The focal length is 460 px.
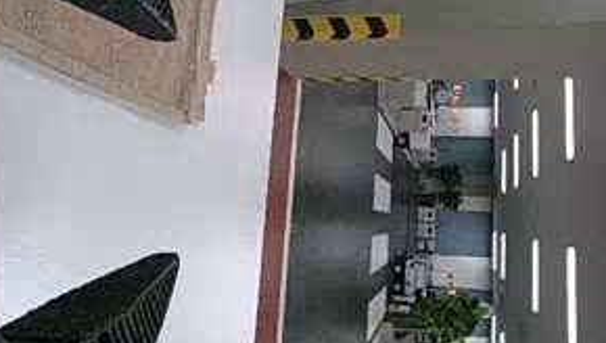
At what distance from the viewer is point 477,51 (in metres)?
2.309

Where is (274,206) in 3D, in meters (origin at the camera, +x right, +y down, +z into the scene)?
(-0.176, 0.224, 3.045)

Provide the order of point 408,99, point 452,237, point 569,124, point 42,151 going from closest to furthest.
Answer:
point 42,151
point 569,124
point 408,99
point 452,237

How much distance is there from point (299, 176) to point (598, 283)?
12.032ft

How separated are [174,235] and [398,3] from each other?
2.011 metres

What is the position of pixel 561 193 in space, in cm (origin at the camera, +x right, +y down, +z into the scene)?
(385.8, 33.9, 641.5)

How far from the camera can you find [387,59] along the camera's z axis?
2.546 metres

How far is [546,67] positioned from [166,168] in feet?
8.527

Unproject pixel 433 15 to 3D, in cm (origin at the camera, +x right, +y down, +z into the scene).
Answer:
(62.9, -75.0, 209.2)

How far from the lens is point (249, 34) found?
22.09 inches

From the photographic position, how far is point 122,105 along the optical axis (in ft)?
1.177

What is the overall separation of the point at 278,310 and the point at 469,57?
6.788 feet

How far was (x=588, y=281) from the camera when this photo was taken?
500.5 cm

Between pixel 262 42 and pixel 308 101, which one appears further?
pixel 308 101

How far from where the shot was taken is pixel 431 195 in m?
11.632

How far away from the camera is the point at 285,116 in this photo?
10.182 feet

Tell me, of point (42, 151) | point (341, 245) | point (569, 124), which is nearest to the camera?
point (42, 151)

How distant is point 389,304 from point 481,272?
11.532ft

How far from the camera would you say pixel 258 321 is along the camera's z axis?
113.39 inches

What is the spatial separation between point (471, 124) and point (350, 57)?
970.8cm

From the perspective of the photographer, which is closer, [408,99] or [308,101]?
[308,101]

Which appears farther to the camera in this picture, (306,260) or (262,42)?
(306,260)

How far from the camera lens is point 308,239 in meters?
3.733
